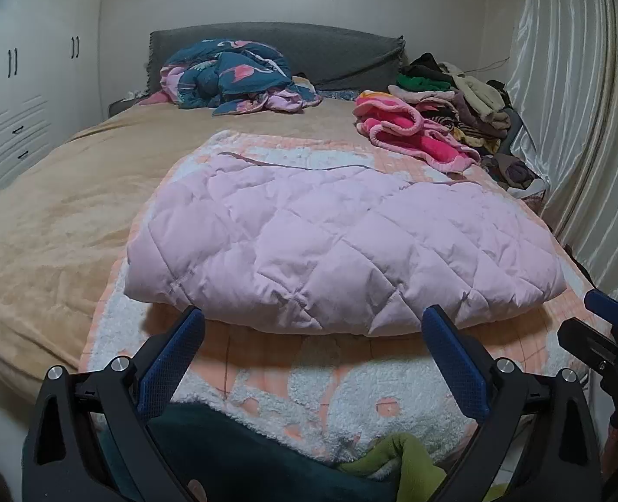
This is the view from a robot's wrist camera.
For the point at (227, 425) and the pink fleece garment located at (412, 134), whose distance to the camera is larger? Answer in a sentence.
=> Seen from the camera, of the point at (227, 425) and the pink fleece garment located at (412, 134) the further one is the pink fleece garment located at (412, 134).
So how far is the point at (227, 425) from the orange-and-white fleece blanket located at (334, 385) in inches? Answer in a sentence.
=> The point at (227, 425) and the orange-and-white fleece blanket located at (334, 385) are 4.5 inches apart.
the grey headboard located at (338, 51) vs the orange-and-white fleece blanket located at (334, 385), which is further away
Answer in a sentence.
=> Measured from the camera, the farther of the grey headboard located at (338, 51) and the orange-and-white fleece blanket located at (334, 385) is the grey headboard.
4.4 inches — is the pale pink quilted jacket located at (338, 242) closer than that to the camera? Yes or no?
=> no
